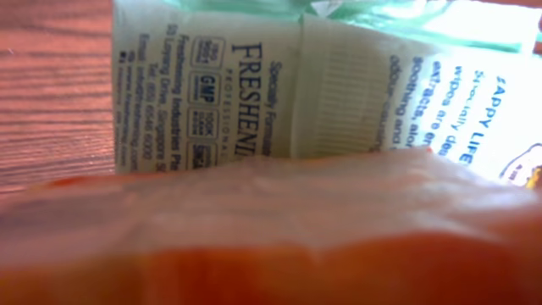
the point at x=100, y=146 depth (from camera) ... 6.0 inches
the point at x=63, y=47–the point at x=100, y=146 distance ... 2.1 inches
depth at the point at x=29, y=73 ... 5.5 inches
